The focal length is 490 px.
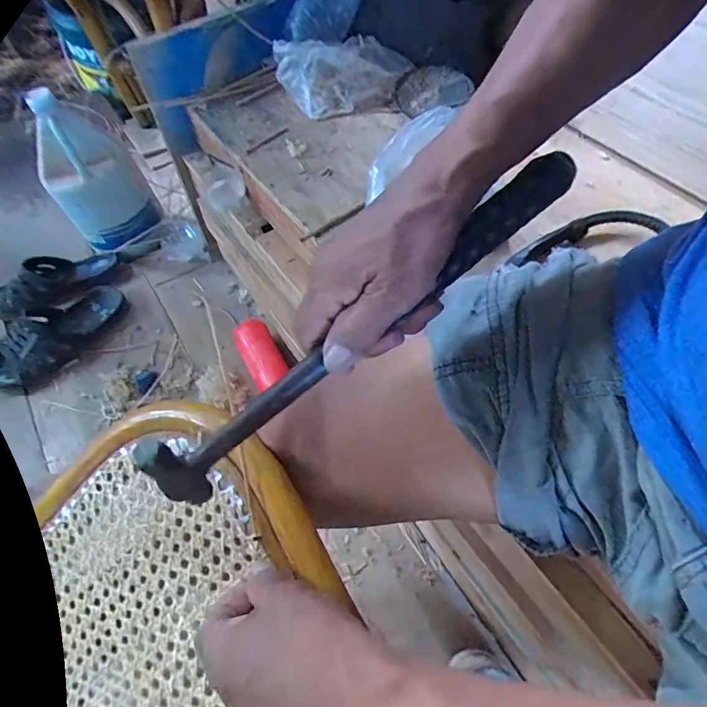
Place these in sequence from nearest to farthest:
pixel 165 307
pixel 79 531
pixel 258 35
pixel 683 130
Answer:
pixel 79 531
pixel 683 130
pixel 258 35
pixel 165 307

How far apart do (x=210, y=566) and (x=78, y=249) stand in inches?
42.86

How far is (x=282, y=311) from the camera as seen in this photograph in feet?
2.383

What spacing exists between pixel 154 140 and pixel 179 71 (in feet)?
1.739

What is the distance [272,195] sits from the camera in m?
0.578

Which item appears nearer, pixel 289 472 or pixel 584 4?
pixel 584 4

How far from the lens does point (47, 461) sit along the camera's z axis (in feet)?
2.334

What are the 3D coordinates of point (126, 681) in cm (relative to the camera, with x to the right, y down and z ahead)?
(-15.8, 22.9, 34.2)

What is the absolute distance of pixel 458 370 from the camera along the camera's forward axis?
318 millimetres

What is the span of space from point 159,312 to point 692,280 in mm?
793

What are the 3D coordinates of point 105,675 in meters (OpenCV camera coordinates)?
(-0.178, 0.231, 0.352)

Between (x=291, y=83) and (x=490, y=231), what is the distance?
0.481m

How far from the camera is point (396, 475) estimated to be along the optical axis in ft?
1.080

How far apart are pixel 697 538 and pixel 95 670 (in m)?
0.403

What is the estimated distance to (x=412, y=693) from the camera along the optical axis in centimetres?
19.4

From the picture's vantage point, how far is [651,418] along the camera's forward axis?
0.262 metres

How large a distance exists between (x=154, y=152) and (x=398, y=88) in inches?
27.98

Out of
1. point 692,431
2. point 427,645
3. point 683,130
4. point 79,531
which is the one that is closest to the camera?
point 692,431

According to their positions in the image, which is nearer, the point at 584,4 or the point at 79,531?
the point at 584,4

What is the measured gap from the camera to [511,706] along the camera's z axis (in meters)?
0.186

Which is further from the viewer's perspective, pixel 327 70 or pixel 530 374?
pixel 327 70

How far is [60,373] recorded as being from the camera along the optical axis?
0.775 meters

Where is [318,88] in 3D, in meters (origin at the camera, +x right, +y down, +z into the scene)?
(-0.046, -0.346, 0.641)
